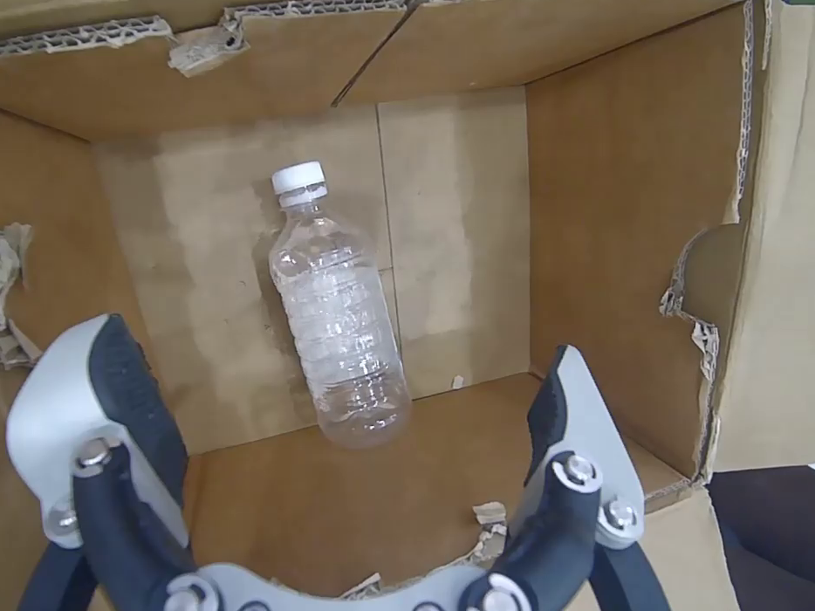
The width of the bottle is 6.4 centimetres.
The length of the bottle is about 18.5 centimetres.
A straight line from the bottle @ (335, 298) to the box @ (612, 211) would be 17.3 centimetres long.
